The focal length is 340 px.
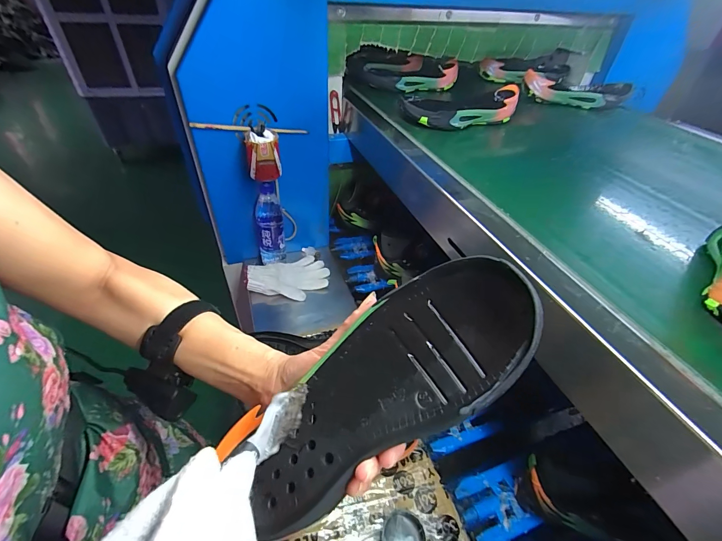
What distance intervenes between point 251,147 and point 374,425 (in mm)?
592

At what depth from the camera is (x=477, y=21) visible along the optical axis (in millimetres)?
725

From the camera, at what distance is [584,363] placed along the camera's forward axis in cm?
67.0

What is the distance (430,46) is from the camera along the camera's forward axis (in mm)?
745

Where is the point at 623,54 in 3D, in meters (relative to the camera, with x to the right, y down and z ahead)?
(0.680, -0.560, 0.878)

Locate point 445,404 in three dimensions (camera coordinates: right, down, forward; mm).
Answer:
(55, 87, 221)

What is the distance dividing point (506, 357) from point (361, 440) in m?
0.11

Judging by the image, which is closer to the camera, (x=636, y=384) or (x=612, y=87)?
(x=636, y=384)

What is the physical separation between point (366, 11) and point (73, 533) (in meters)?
0.82

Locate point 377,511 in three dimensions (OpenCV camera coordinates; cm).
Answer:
(2.4, 35.5, 49.7)

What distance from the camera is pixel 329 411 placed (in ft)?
0.83

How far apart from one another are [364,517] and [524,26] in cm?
101.9

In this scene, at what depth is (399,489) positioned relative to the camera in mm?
519

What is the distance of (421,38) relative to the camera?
0.73m

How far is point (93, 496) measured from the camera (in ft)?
0.87

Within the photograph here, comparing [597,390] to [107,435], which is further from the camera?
[597,390]

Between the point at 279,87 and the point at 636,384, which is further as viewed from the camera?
the point at 279,87

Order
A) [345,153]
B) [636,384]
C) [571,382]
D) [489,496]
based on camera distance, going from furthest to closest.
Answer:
[345,153] > [571,382] > [636,384] > [489,496]

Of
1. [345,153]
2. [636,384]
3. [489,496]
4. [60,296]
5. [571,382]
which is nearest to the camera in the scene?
[60,296]

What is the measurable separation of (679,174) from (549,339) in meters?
0.36

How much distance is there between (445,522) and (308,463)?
376 mm

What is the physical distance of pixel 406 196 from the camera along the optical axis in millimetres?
553

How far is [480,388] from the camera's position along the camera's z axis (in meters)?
0.21
